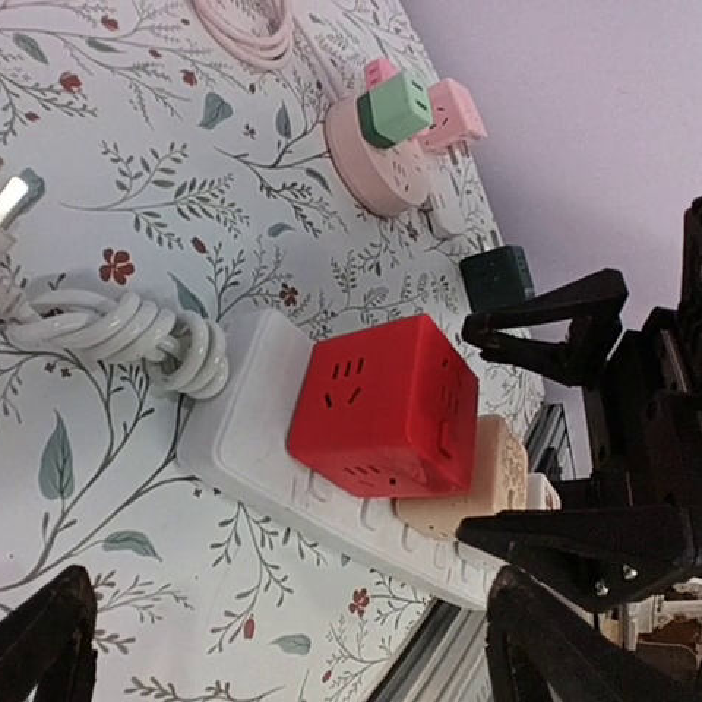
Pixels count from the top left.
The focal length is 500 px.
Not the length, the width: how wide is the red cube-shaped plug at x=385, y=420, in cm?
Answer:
approx. 8.0 centimetres
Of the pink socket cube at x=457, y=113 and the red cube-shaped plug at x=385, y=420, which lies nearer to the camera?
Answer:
the red cube-shaped plug
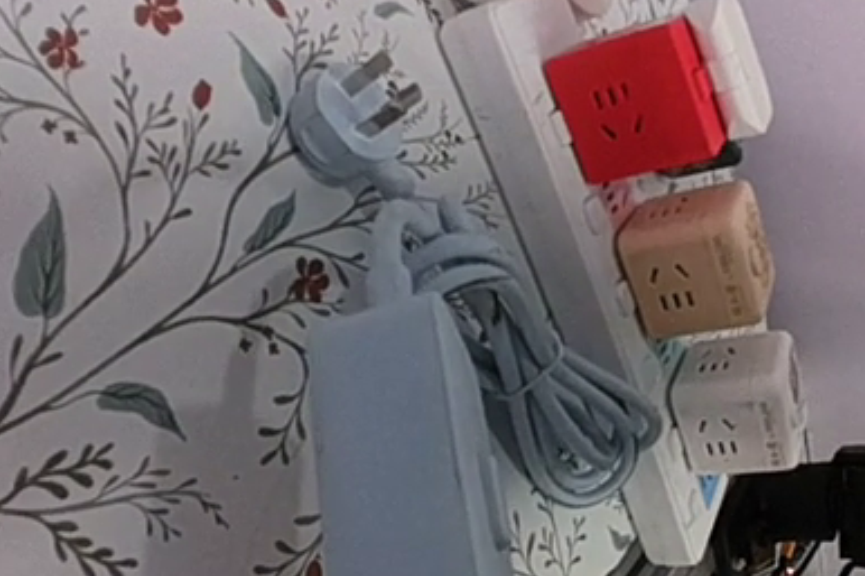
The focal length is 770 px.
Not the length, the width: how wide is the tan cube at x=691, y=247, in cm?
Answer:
approx. 6.5 centimetres
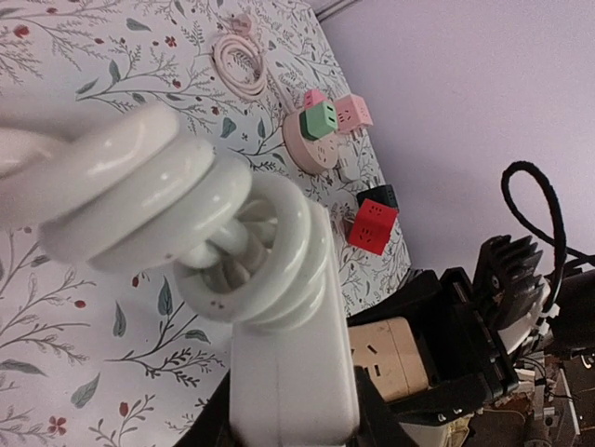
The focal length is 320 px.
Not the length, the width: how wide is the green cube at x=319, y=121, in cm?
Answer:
approx. 5.1 centimetres
